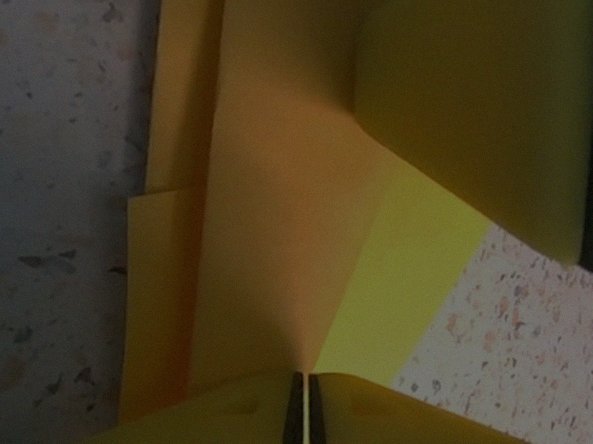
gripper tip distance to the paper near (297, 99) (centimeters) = 4.3
